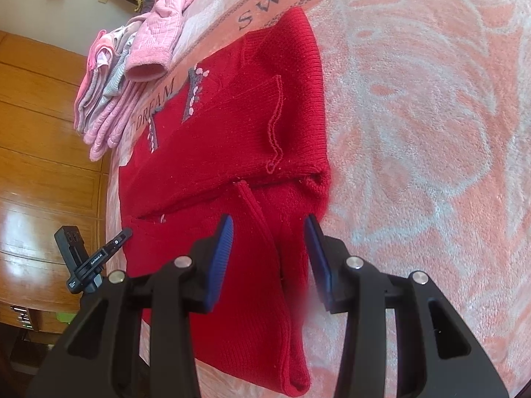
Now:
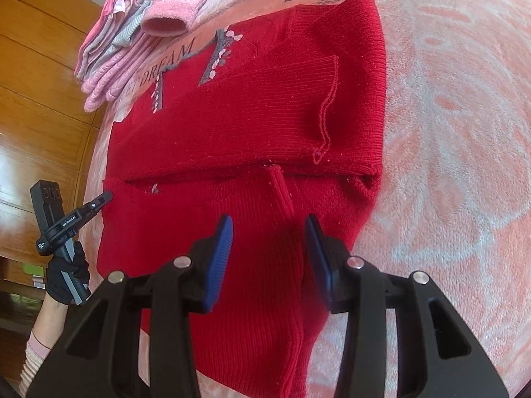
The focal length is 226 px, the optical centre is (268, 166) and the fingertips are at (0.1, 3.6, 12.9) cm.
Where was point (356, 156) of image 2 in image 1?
[300, 160]
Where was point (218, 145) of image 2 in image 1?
[201, 172]
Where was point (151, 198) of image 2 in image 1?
[160, 228]
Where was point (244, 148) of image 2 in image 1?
[220, 171]
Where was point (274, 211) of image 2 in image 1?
[248, 218]
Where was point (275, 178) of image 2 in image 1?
[242, 191]
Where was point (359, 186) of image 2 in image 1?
[310, 184]
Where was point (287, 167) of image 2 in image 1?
[253, 180]
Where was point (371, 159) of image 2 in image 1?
[313, 159]
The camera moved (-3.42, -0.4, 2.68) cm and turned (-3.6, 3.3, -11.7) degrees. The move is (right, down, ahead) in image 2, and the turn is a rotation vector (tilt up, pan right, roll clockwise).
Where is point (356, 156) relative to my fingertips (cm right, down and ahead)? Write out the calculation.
Same point in image 1: (300, 160)
Lens distortion: too large to triangulate
Estimated depth ≈ 11.6 cm
Right of the camera ≈ 4.7 cm
Down from the camera ≈ -0.5 cm
Offset = (right, down, depth) − fingertips = (4.7, -0.5, 11.6) − (0.1, 3.6, 12.9) = (4.6, -4.1, -1.3) cm
Between the fingers? no
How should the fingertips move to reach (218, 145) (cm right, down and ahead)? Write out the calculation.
Same point in image 1: (201, 172)
Lens distortion: small
Corrected for the turn = (201, 172) rotated by (3.6, -3.3, 11.7) degrees = (188, 143)
Shift in x = 188 − 218 = -30 px
Pixels from centre = 188 − 268 = -80 px
Depth = (focal length × move right − pixels from centre × move ahead) ÷ shift = (226 × (-3.42) − (-80) × 2.68) ÷ (-30) = (-772.92 − (-214.4)) ÷ (-30) = -558.52 ÷ (-30) = 18.6 cm
Right of the camera ≈ -4.3 cm
Down from the camera ≈ -1.8 cm
Offset = (right, down, depth) − fingertips = (-4.3, -1.8, 18.6) − (0.1, 3.6, 12.9) = (-4.4, -5.4, 5.7) cm
Between the fingers? no
